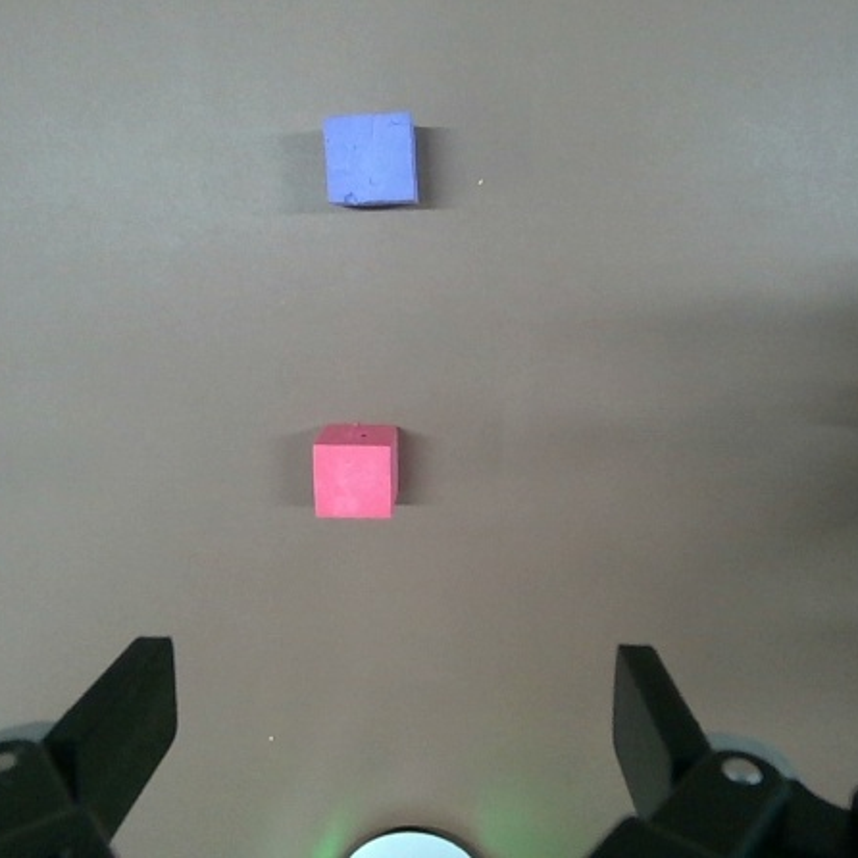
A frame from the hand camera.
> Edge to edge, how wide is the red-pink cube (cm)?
6.7 cm
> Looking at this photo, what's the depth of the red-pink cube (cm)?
57.3 cm
